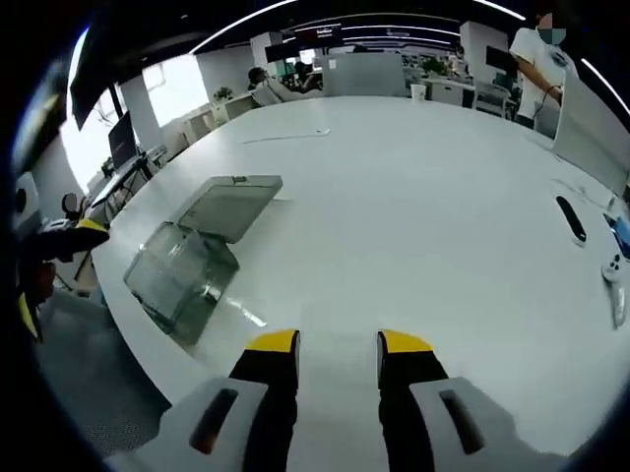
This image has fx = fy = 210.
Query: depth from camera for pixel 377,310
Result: Approximately 0.172 metres.
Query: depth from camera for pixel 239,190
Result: Approximately 0.290 metres.
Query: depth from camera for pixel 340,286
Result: Approximately 0.193 metres.
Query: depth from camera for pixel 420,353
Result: Approximately 0.075 metres.
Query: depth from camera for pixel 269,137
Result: Approximately 0.535 metres.
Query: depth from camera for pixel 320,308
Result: Approximately 0.181 metres.
